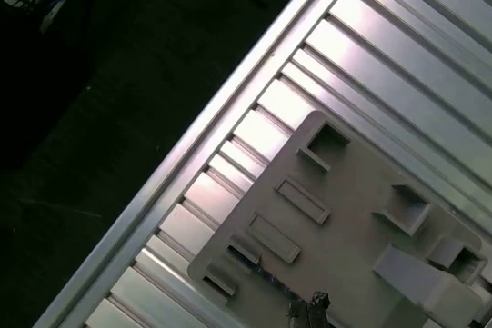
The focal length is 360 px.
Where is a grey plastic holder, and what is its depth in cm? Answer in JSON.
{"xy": [312, 228], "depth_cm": 35.3}
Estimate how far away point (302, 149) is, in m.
0.318
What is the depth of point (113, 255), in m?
0.362
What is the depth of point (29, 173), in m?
1.150
